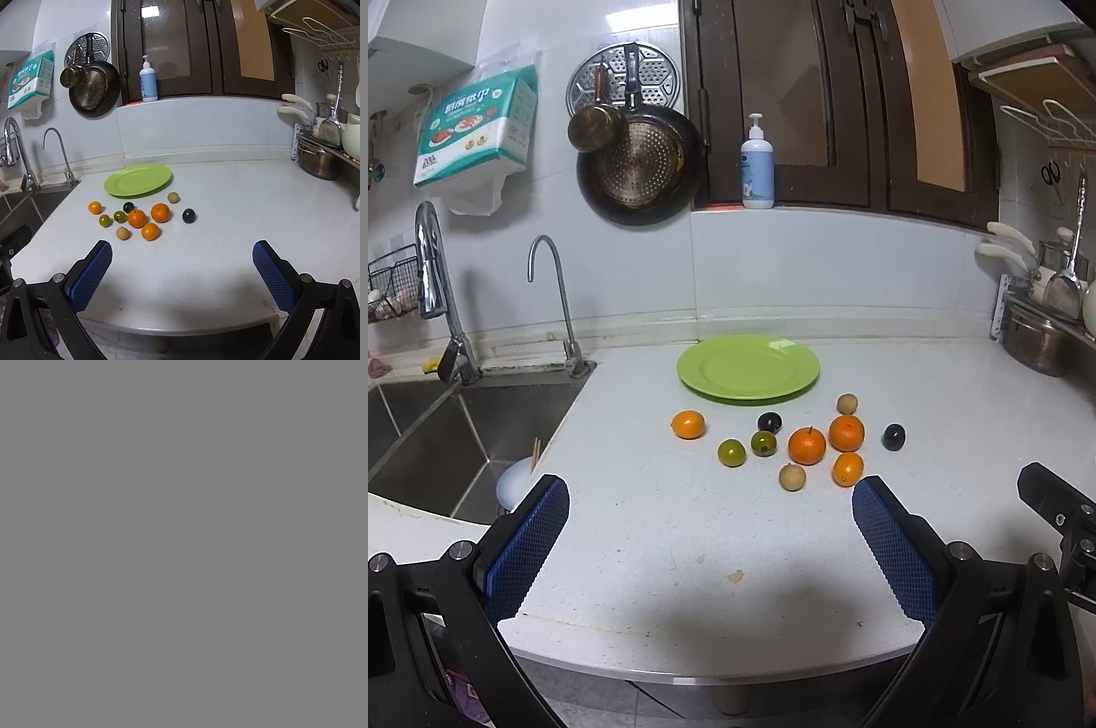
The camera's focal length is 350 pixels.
Looking at this photo, what's the depth of the soap bottle seen at <756, 166>, in centimeters? 53.9
How far is the steel sink seen at <429, 437> from me, looking through this camera, in centimeters? 45.2
Need depth of the empty green plate seen at <747, 367> from the camera. I need it in centimeters. 54.8
Is the surface at <867, 641> more than 40 centimetres from where the picture was taken? Yes or no? no
Is the surface at <988, 530> or is the surface at <519, 354> the farther one from the camera? surface at <519, 354>
